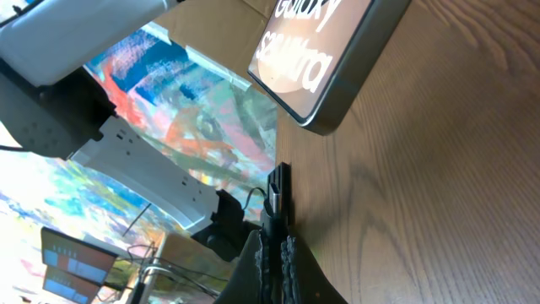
nearer the camera? pixel (104, 231) or pixel (85, 165)
pixel (85, 165)

Is the gap between the camera and pixel (219, 133) smaller than 2 m? Reply YES or NO.
YES

How much farther into the scene does pixel (180, 133) lie than pixel (396, 127), in m? No need to be exact. Number only.
0.66

From the camera's viewpoint, is pixel (226, 25) closer in than pixel (341, 155)? Reply YES or NO.
NO

